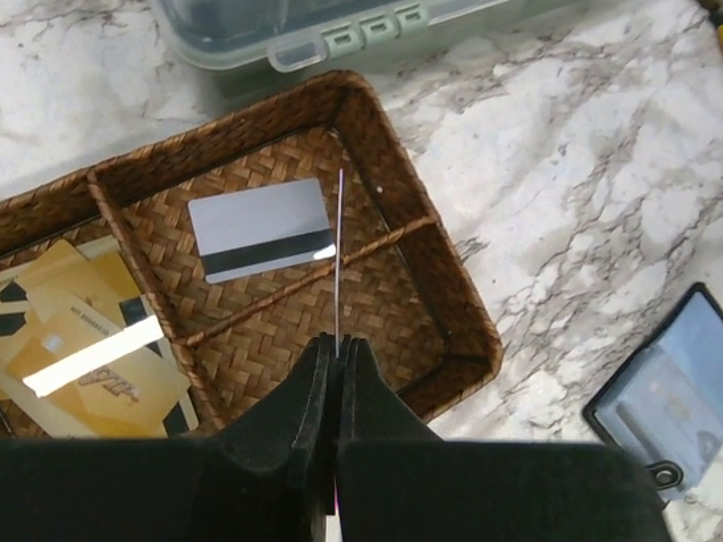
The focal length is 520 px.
Which is nearer in depth, the point at (681, 180) or the point at (380, 247)?
The point at (380, 247).

What's nearer the camera in this picture, the point at (551, 3) or the point at (165, 220)?
The point at (165, 220).

At what distance from the camera does the point at (123, 151) appear? Use centimeters.
32.6 centimetres.

Determine the distance from the point at (681, 180) to the point at (65, 57). Use centimeters.
47.2 centimetres.

Distance of the point at (165, 220) relative to the point at (380, 247)? Use centimeters.
13.8 centimetres.

Along the viewing direction, how far away is the point at (65, 57)? Use centimeters.
32.4 centimetres.

